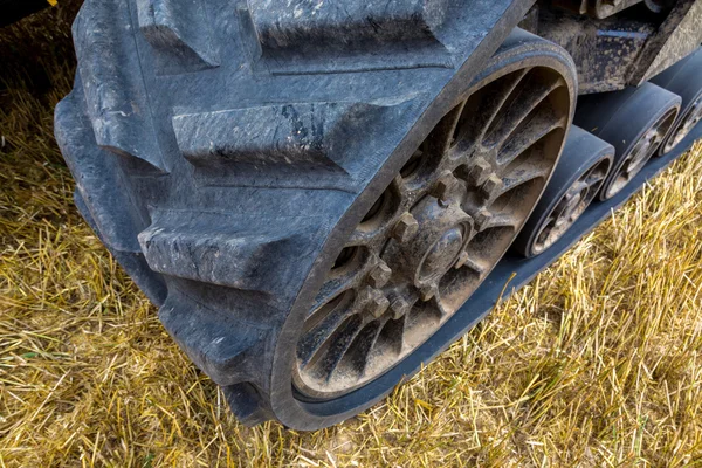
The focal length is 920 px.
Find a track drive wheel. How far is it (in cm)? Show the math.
Location: (431, 235)
Endpoints: (297, 418), (561, 49)
Size in pixels = √((561 − 297)² + (418 − 49)²) = 454 px
Real size ≈ 83.5 cm
Distance = focal length × real size ÷ size in pixels = 920 × 83.5 ÷ 454 = 169.2 cm
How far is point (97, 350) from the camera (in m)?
1.952
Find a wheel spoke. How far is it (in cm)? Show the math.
Location: (487, 109)
Endpoints: (461, 145), (522, 69)
Size in pixels = √((522 − 461)² + (145 − 69)²) = 97 px
Real size ≈ 17.1 cm
Distance = focal length × real size ÷ size in pixels = 920 × 17.1 ÷ 97 = 162.2 cm
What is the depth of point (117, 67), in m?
1.547
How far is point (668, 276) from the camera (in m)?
2.230
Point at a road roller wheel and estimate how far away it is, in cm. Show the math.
Location: (568, 191)
Endpoints: (527, 256), (599, 139)
Size in pixels = √((599 − 527)² + (256 − 139)²) = 137 px
Real size ≈ 30.6 cm
Distance = focal length × real size ÷ size in pixels = 920 × 30.6 ÷ 137 = 205.5 cm
